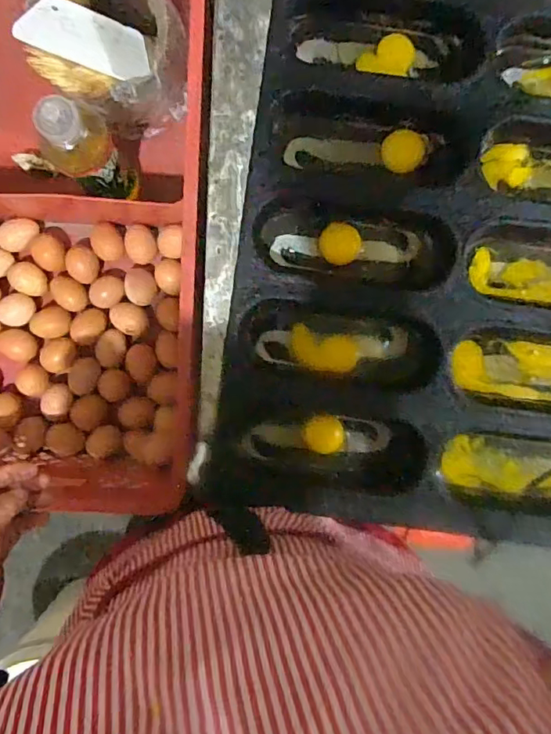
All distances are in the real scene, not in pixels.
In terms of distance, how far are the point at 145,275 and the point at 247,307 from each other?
9.85 inches

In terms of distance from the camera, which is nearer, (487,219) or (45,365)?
(487,219)

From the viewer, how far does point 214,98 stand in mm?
498

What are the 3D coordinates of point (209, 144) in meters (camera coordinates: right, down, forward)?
(-0.067, -0.226, 0.509)

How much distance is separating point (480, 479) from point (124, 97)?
555mm

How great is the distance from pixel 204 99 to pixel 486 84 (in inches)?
10.61

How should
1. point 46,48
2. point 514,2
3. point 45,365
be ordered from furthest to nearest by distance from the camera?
point 45,365 → point 46,48 → point 514,2

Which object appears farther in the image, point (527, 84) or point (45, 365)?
point (45, 365)

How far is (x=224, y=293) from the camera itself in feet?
1.688

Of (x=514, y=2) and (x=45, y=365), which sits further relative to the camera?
(x=45, y=365)

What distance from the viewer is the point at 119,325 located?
667 millimetres

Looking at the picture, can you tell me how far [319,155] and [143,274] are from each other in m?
0.287

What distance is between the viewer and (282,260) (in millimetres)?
500

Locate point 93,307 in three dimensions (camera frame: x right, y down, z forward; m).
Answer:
(-0.239, -0.079, 0.663)

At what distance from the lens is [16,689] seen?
283mm

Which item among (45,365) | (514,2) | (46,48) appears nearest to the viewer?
(514,2)

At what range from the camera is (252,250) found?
1.550 ft

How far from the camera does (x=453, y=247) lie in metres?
0.484

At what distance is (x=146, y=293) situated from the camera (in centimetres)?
66.8

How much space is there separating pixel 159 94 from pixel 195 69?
86 mm

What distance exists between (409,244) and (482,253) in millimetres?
76

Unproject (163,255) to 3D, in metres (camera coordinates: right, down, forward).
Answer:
(-0.148, -0.149, 0.669)

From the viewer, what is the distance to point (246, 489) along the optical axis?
0.506 m
